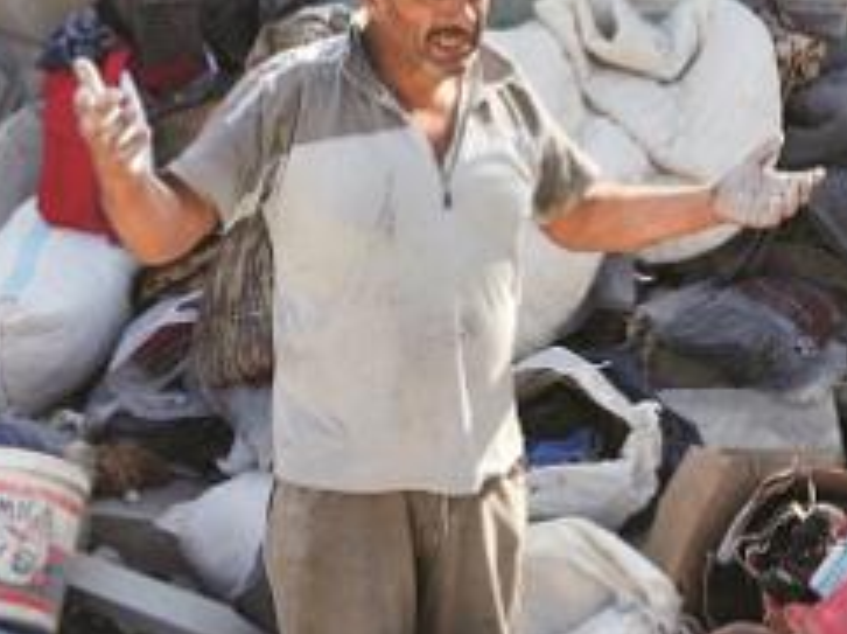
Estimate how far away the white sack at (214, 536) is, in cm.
448.4
